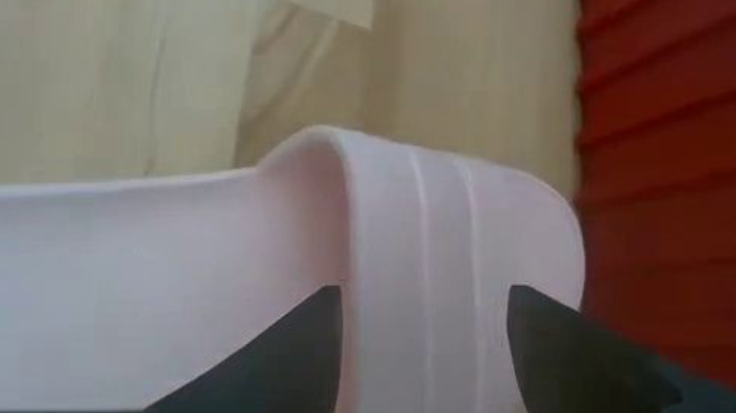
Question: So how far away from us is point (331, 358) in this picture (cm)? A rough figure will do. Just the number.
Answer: 9

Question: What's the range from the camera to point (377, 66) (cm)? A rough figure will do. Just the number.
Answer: 20

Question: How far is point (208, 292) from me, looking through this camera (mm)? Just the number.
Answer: 145

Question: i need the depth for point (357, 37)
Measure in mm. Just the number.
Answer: 199

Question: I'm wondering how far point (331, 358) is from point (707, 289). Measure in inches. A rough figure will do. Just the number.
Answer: 6

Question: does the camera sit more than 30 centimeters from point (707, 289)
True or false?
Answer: False

